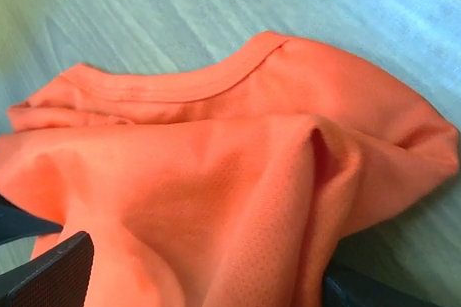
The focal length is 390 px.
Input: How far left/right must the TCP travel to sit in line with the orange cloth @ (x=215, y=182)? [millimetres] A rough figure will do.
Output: right: 12 mm
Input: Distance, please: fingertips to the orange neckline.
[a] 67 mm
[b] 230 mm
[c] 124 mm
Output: a
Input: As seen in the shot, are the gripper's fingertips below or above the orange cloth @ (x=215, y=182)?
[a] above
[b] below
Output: b
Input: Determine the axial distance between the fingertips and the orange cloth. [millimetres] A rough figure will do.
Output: 9 mm
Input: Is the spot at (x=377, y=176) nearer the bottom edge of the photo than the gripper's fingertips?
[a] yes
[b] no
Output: b
